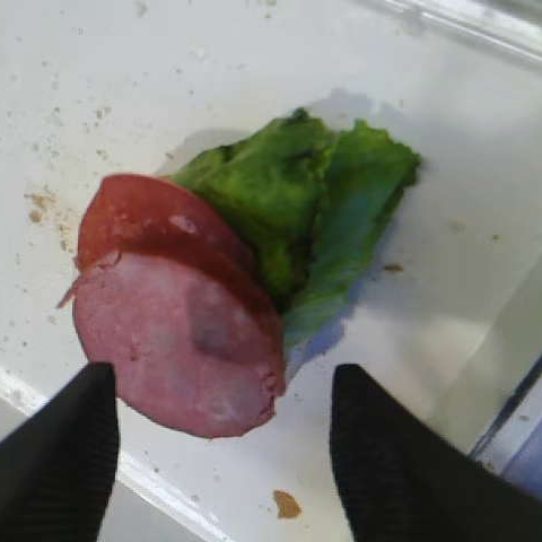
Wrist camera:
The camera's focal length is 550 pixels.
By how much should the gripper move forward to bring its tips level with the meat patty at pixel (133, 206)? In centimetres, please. The meat patty at pixel (133, 206): 5.0 cm.
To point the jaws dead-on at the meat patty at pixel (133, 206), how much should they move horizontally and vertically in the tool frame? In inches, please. It's 1.0 in to the left and 1.2 in up.
